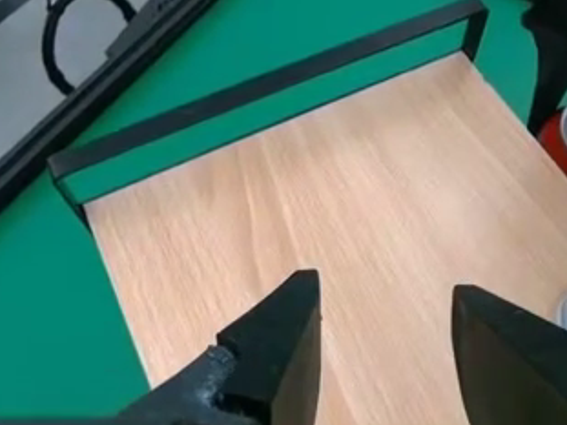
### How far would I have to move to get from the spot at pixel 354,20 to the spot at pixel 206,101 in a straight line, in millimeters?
307mm or so.

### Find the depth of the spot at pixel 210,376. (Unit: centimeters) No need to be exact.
Somewhere near 7cm.

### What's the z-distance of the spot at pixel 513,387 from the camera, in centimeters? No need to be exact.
Looks like 8cm.

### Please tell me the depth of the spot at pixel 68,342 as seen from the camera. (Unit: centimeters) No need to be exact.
About 38cm from the camera.

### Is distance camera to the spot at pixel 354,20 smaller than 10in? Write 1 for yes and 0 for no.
0

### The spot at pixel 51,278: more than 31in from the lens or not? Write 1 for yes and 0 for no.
0

